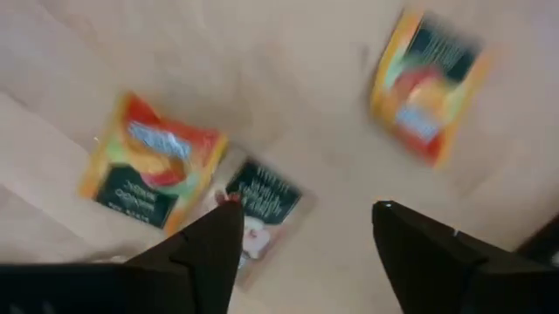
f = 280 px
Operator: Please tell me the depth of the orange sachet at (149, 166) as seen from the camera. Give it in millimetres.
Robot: Around 166mm.
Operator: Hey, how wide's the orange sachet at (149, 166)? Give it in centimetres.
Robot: The orange sachet at (149, 166): about 6.7cm.
